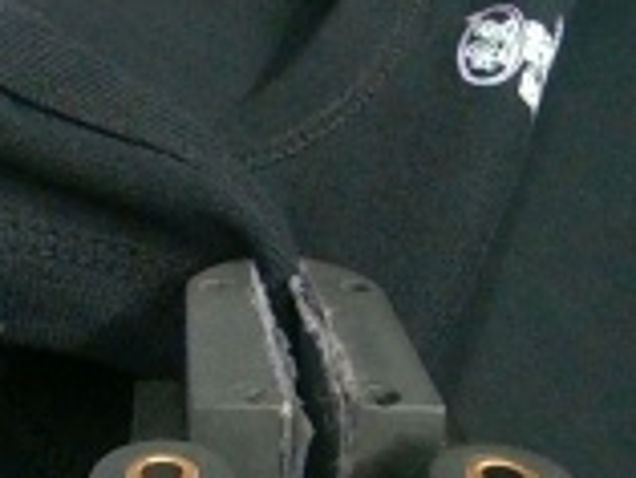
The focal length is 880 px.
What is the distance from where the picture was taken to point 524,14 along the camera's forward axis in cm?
18.1

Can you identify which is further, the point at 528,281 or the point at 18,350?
the point at 528,281

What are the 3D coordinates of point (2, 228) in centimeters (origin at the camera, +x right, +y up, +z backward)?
(-3.9, 0.1, -10.5)

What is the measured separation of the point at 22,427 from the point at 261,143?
6.7 centimetres

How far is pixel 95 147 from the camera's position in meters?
0.111

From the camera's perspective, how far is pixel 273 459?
0.080m

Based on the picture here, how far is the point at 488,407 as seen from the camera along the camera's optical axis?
0.191m

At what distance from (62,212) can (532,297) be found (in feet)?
0.433

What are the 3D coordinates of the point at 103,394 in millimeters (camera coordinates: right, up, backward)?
(-33, -24, -129)

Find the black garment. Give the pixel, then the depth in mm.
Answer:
(50,200), 111 mm

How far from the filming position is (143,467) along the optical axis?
72 mm

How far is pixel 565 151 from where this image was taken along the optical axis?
246mm

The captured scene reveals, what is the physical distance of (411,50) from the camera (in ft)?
0.582

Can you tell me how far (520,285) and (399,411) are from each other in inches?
5.41

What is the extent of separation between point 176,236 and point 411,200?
61 mm

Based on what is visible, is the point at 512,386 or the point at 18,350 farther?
the point at 512,386

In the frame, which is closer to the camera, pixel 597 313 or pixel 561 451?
pixel 561 451

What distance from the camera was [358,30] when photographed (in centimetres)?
17.4
